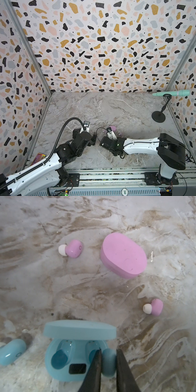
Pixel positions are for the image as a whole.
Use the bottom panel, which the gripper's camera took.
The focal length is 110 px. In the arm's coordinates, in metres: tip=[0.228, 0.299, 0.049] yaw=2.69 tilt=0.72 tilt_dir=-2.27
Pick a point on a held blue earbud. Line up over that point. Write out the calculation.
Held blue earbud: pixel (108, 363)
Going straight down, the gripper lands at: (107, 355)
Error right in the picture ≈ -0.001 m
Error up in the picture ≈ -0.003 m
Picture right, in the arm's axes = (cos(yaw), sin(yaw)) = (cos(2.69), sin(2.69)) = (-0.900, 0.436)
Picture up, in the arm's axes = (-sin(yaw), cos(yaw)) = (-0.436, -0.900)
Move = error right × picture right + error up × picture up = -0.001 × (-0.900, 0.436) + (-0.003) × (-0.436, -0.900) = (0.002, 0.002) m
Goal = tip + move = (0.228, 0.299) + (0.002, 0.002) = (0.230, 0.301) m
Length of the move = √(0.002² + 0.002²) = 0.003 m
Lined up before the move (within 0.02 m)? 0.003 < 0.02, so yes
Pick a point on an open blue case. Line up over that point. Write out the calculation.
Open blue case: pixel (59, 374)
Going straight down, the gripper lands at: (107, 355)
Error right in the picture ≈ -0.039 m
Error up in the picture ≈ -0.016 m
Picture right, in the arm's axes = (cos(yaw), sin(yaw)) = (cos(2.69), sin(2.69)) = (-0.900, 0.436)
Picture up, in the arm's axes = (-sin(yaw), cos(yaw)) = (-0.436, -0.900)
Move = error right × picture right + error up × picture up = -0.039 × (-0.900, 0.436) + (-0.016) × (-0.436, -0.900) = (0.042, -0.003) m
Goal = tip + move = (0.228, 0.299) + (0.042, -0.003) = (0.270, 0.296) m
Length of the move = √(0.042² + (-0.003)²) = 0.042 m
Lined up before the move (within 0.02 m)? 0.042 ≥ 0.02, so no
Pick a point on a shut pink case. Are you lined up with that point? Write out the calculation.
Shut pink case: pixel (123, 255)
Going straight down, the gripper lands at: (107, 355)
Error right in the picture ≈ 0.021 m
Error up in the picture ≈ 0.096 m
Picture right, in the arm's axes = (cos(yaw), sin(yaw)) = (cos(2.69), sin(2.69)) = (-0.900, 0.436)
Picture up, in the arm's axes = (-sin(yaw), cos(yaw)) = (-0.436, -0.900)
Move = error right × picture right + error up × picture up = 0.021 × (-0.900, 0.436) + 0.096 × (-0.436, -0.900) = (-0.061, -0.077) m
Goal = tip + move = (0.228, 0.299) + (-0.061, -0.077) = (0.167, 0.222) m
Length of the move = √((-0.061)² + (-0.077)²) = 0.098 m
Lined up (within 0.02 m)? 0.098 ≥ 0.02, so no
